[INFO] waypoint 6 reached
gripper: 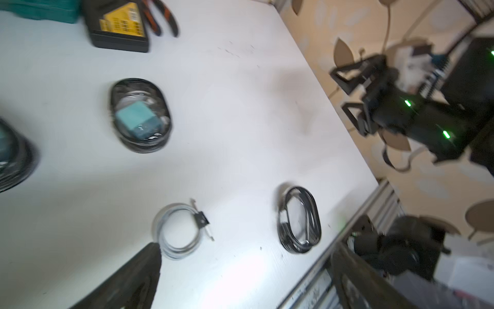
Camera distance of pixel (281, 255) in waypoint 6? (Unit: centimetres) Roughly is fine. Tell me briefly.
The depth is 31 cm.
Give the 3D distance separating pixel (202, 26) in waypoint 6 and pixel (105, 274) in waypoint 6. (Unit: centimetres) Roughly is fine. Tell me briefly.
Best guess: 49 cm.
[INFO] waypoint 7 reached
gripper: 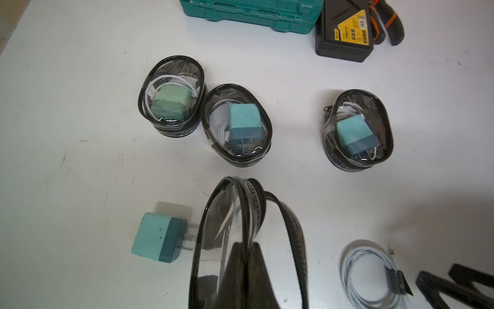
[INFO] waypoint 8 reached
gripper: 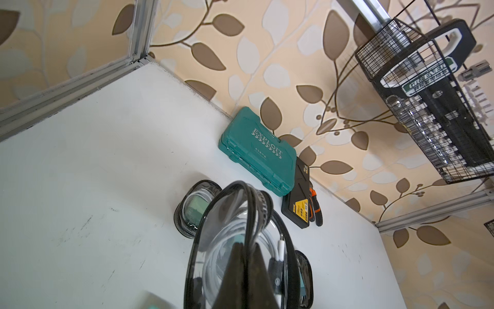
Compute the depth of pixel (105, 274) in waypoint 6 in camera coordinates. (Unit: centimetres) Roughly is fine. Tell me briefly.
20 cm from the camera.
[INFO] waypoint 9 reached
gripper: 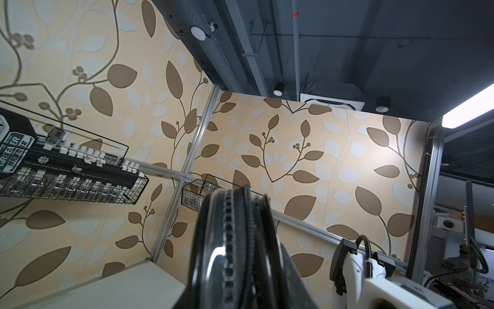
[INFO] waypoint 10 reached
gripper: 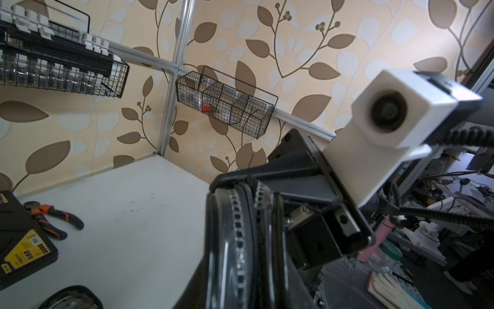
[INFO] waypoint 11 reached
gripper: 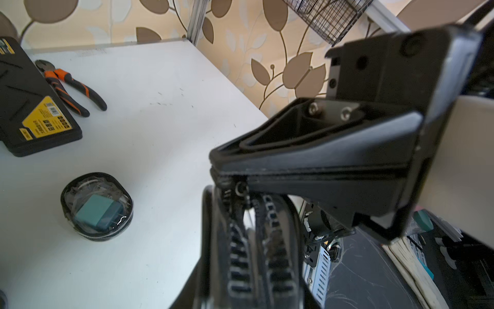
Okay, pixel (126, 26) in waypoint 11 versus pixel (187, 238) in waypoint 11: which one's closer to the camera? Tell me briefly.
pixel (187, 238) in waypoint 11
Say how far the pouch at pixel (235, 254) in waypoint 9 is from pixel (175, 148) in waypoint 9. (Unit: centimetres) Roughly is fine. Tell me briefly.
I get 88 cm.
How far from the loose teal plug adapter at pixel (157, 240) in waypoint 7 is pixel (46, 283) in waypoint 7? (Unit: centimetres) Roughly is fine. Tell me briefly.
Somewhere around 13 cm.
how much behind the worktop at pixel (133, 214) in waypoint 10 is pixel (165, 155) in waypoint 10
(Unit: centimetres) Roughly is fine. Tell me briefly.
By about 41 cm.
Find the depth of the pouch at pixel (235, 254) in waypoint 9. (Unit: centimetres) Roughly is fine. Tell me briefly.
7 cm from the camera.
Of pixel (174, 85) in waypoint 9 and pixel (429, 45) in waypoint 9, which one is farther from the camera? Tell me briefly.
Pixel (429, 45) in waypoint 9 is the farther one.
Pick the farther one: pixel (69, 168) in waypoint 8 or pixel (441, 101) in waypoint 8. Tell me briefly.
Pixel (441, 101) in waypoint 8 is farther.
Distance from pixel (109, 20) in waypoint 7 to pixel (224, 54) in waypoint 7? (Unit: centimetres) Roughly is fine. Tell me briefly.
Looks like 21 cm.
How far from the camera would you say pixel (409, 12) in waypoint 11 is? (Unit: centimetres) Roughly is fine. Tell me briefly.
Somewhere near 42 cm.
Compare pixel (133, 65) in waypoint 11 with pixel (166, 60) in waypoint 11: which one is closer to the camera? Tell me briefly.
I'd say pixel (133, 65) in waypoint 11.
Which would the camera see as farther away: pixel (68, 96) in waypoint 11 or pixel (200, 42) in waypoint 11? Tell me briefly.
My answer is pixel (200, 42) in waypoint 11.
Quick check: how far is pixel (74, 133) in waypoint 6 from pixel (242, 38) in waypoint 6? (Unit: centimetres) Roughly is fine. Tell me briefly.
approx 43 cm
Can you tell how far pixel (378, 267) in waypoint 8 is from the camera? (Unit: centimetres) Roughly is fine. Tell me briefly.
Maybe 63 cm.
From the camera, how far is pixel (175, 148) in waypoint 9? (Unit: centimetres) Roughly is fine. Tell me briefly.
Estimated at 87 cm.
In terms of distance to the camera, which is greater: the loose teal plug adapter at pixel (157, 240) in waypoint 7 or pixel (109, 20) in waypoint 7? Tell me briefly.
Pixel (109, 20) in waypoint 7, it's more distant.
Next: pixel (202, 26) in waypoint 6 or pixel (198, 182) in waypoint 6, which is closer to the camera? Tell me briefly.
Going with pixel (198, 182) in waypoint 6.
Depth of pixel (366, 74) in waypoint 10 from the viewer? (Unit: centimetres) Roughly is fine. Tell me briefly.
59 cm or so.
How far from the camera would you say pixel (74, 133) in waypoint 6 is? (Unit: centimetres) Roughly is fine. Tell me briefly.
I'd say 23 cm.
